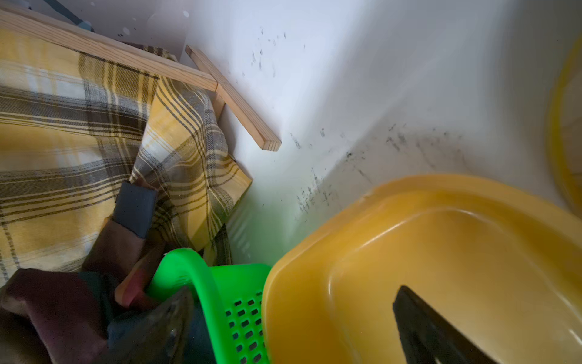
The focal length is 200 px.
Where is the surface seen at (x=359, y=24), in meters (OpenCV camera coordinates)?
(0.055, -0.118, 0.167)

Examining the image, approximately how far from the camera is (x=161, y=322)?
77 millimetres

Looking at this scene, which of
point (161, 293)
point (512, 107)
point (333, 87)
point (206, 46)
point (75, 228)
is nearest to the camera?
point (512, 107)

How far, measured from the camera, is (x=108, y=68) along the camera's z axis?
256 mm

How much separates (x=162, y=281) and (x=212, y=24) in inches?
14.04

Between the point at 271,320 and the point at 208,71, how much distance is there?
1.003ft

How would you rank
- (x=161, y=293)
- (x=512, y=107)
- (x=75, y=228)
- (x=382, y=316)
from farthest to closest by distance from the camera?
(x=75, y=228) > (x=161, y=293) > (x=382, y=316) > (x=512, y=107)

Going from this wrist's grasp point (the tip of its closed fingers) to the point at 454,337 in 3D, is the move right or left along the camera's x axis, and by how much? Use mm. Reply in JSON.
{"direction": "right", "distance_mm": 49}

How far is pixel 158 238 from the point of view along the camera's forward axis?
0.867 ft

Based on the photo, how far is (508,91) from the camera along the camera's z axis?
10.9cm

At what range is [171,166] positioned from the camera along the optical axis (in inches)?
11.73

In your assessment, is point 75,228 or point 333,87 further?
point 75,228

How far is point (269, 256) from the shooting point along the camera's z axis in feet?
0.77

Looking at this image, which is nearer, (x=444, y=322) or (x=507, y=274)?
(x=444, y=322)

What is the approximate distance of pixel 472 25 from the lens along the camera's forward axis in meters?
0.12

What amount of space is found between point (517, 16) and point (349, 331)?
216 millimetres

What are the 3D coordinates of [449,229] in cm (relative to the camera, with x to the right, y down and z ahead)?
(9.5, 2.8, 12.4)

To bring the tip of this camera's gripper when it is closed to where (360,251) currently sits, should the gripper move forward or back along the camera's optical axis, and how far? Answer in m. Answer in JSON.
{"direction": "forward", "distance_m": 0.065}

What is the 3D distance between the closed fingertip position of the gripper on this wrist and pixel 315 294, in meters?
0.09

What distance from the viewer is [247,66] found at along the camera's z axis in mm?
269

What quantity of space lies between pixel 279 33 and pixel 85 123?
27.7 cm

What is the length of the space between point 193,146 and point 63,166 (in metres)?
0.17

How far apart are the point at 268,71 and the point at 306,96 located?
7.2cm

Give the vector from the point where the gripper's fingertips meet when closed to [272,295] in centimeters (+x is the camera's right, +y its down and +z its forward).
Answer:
(-1.5, 2.7, 5.2)

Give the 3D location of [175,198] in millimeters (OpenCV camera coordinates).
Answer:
(-160, 24, 279)

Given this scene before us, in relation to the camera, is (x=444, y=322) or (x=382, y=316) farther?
(x=382, y=316)

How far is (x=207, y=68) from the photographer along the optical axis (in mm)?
304
